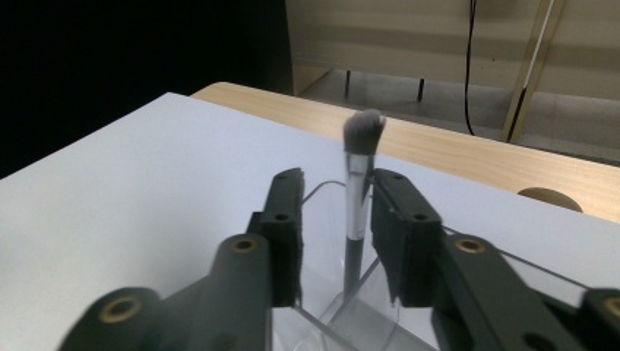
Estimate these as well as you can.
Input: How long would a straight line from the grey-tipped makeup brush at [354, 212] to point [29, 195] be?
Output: 40.7cm
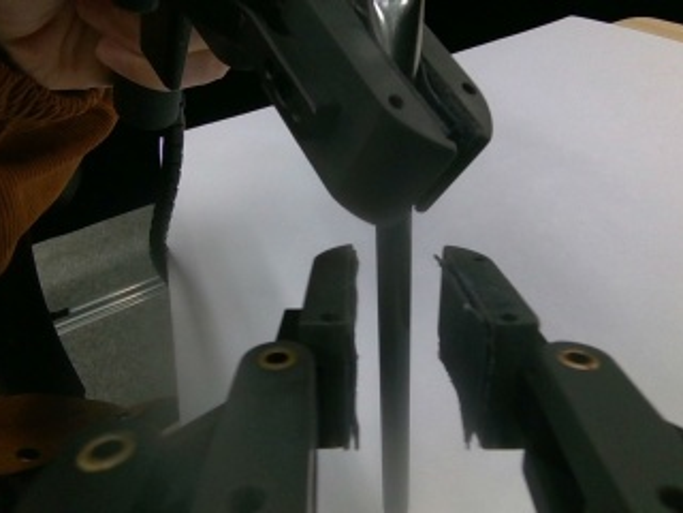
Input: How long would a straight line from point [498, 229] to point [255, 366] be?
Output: 23.7cm
